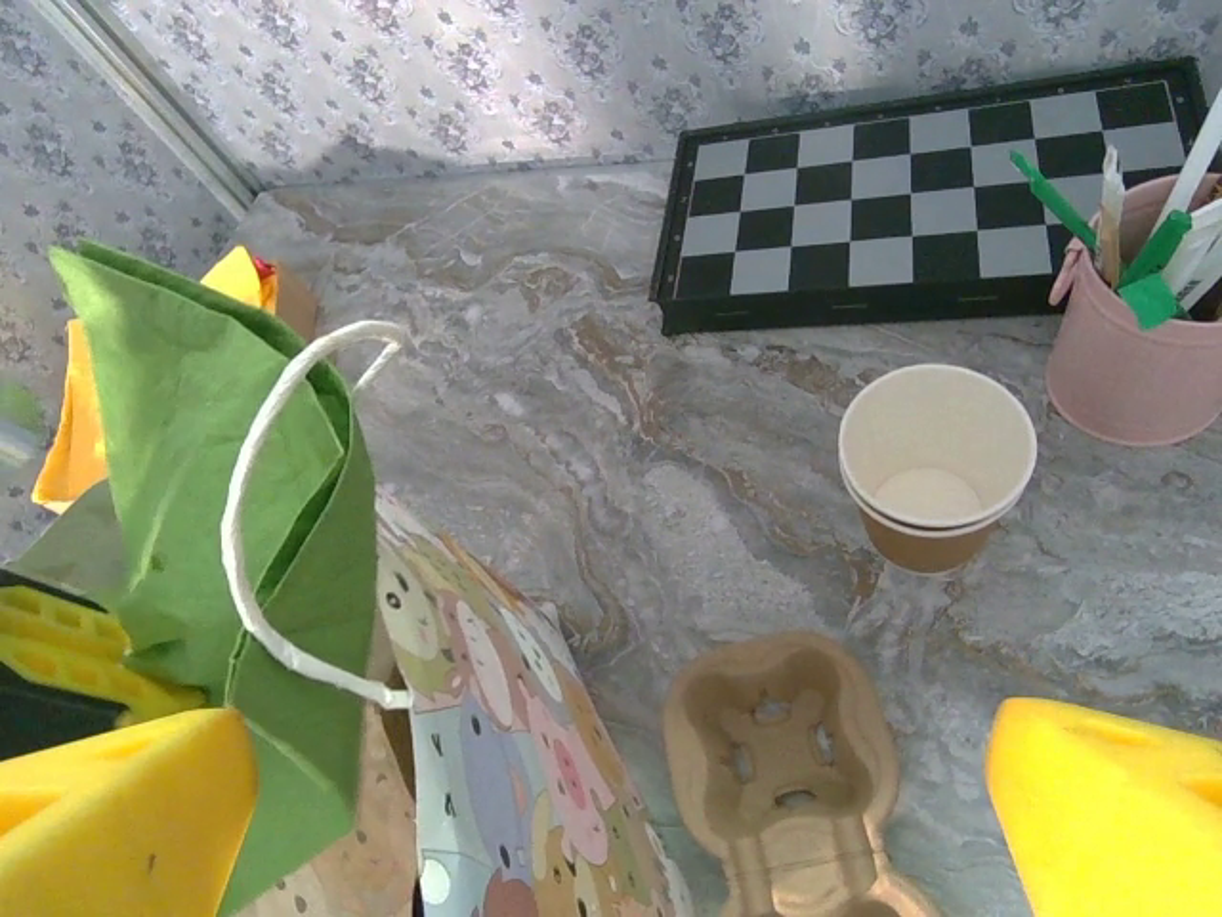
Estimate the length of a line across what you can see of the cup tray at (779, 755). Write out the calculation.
True size ~ 10.6 cm
Edges: (682, 819), (898, 763)
Size in pixels = sqrt((898 - 682)**2 + (819 - 763)**2) = 223 px
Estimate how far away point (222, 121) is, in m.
0.810
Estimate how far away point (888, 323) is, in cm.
51.6
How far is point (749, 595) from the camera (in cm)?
45.3
